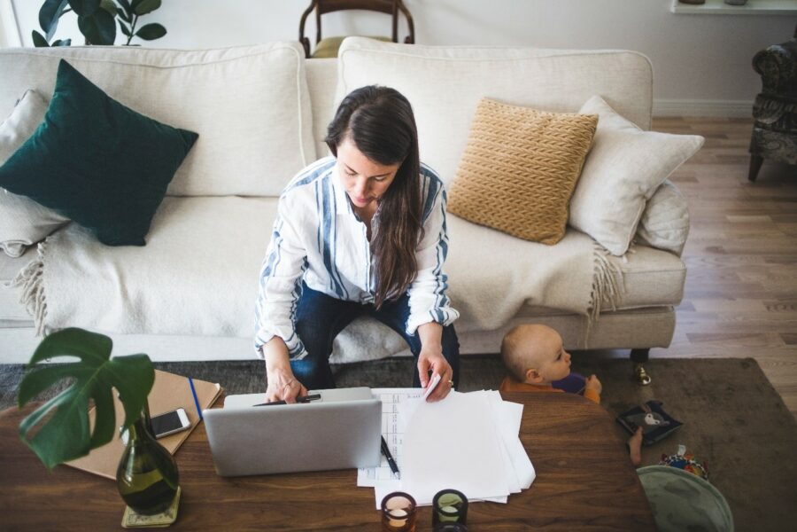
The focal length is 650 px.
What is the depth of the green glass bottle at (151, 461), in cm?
97.4
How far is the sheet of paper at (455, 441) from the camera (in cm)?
113.8
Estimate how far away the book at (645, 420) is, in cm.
176.7
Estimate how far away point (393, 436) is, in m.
1.17
